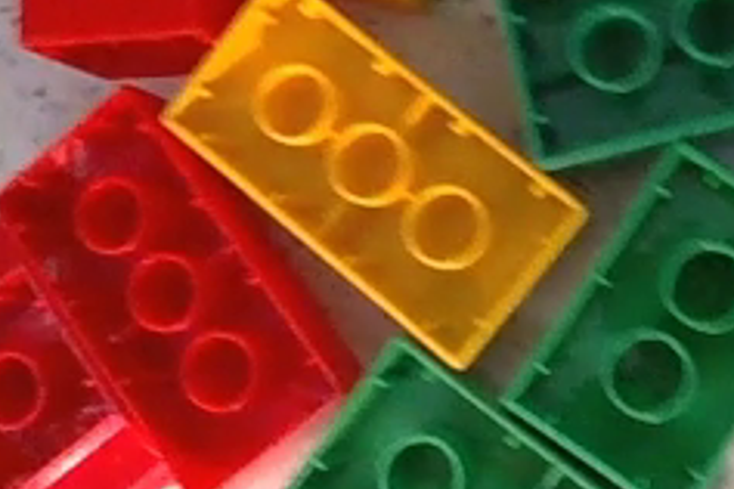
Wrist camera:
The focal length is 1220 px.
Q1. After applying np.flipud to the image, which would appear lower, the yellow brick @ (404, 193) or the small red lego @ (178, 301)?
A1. The yellow brick.

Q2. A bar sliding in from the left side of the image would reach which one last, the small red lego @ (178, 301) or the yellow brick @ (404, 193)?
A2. The yellow brick.

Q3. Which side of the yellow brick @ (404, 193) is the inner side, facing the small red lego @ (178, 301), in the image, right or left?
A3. Left.

